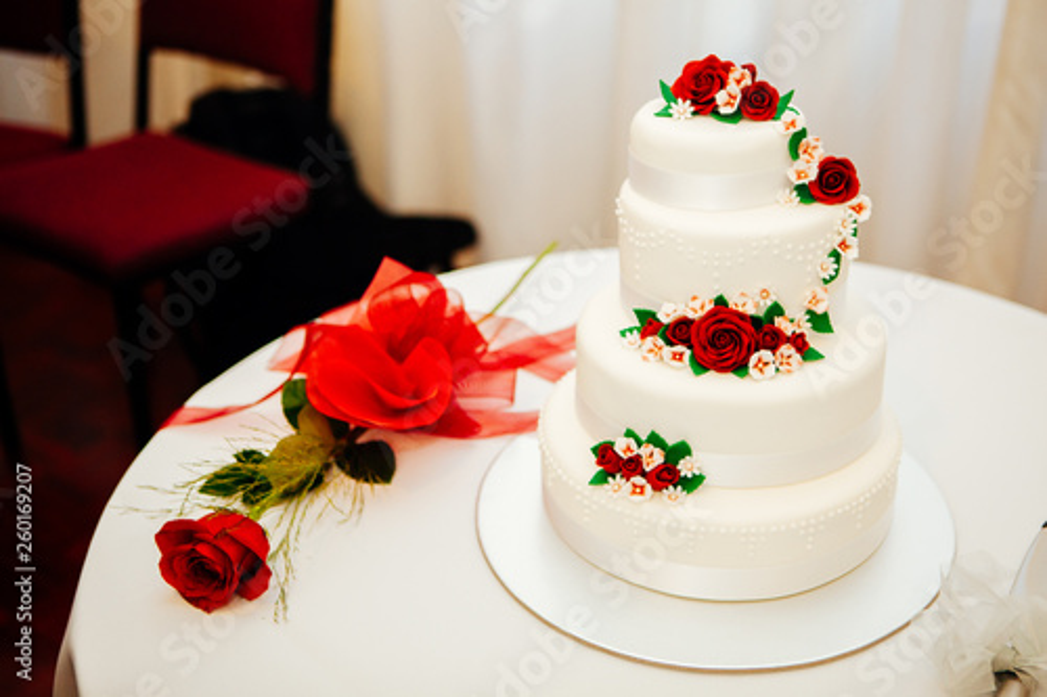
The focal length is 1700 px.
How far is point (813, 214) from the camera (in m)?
1.288
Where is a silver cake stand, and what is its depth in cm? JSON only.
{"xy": [710, 620], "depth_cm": 132.5}
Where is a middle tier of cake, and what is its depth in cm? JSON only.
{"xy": [738, 405], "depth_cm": 128.1}
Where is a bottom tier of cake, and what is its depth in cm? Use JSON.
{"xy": [719, 520], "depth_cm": 130.0}
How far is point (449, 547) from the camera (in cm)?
141.9
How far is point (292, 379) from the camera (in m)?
1.558
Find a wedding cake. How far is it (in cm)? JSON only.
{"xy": [727, 358], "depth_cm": 127.7}
